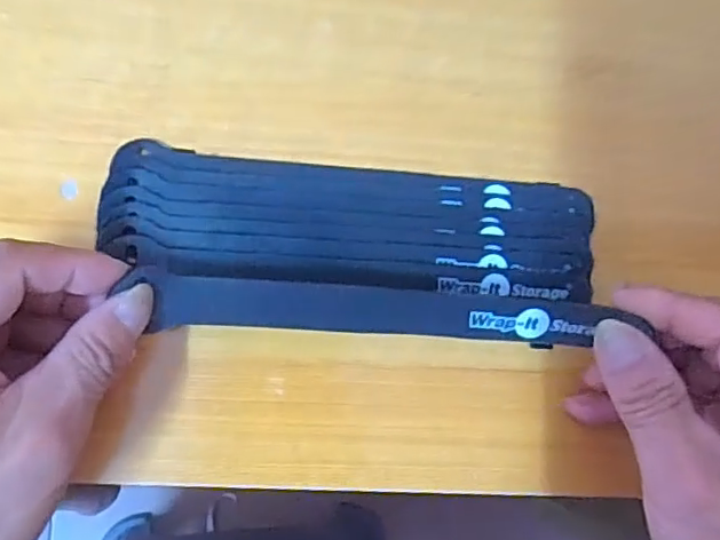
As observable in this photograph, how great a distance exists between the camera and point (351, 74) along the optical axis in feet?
0.928

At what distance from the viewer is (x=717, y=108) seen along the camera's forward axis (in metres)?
0.500

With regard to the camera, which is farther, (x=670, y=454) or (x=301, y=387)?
(x=301, y=387)

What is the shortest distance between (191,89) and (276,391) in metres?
0.130

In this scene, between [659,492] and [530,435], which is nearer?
[659,492]

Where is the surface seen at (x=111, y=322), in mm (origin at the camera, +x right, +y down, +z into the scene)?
(-83, 17, 219)

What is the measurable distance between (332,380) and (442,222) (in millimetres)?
79

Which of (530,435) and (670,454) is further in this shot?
(530,435)

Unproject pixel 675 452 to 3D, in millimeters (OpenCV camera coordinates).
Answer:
(106, 61, 230)

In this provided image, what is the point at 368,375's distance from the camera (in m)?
0.277

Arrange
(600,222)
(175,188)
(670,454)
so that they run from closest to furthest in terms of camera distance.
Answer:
1. (670,454)
2. (175,188)
3. (600,222)

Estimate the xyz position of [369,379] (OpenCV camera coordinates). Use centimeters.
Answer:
(0.4, 4.5, 27.7)

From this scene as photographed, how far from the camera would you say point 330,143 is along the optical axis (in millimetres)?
279

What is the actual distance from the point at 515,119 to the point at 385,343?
0.112m

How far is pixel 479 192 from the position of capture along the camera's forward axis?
0.285m

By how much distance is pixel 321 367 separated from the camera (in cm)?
27.3

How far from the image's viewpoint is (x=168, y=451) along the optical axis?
0.256 metres

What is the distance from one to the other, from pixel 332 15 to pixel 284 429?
0.174 m

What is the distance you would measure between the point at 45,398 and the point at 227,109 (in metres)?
0.137

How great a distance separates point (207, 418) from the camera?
262 mm

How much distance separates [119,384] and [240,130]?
113 mm

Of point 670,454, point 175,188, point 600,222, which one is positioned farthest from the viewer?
point 600,222

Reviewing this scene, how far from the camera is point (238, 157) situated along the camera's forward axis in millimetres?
272
